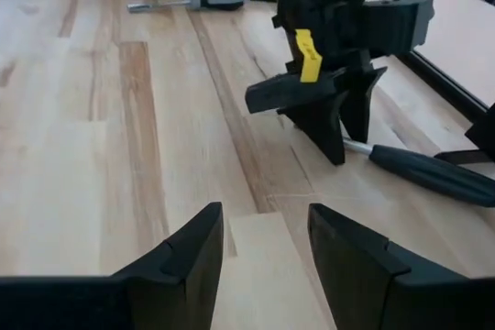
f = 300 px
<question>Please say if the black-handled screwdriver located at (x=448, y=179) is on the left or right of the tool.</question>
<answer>Right.</answer>
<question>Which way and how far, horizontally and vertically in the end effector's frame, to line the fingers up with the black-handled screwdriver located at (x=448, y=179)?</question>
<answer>Right 17.8 cm, then down 4.8 cm.</answer>
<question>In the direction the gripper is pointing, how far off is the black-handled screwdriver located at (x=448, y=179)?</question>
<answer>15.0 cm.</answer>
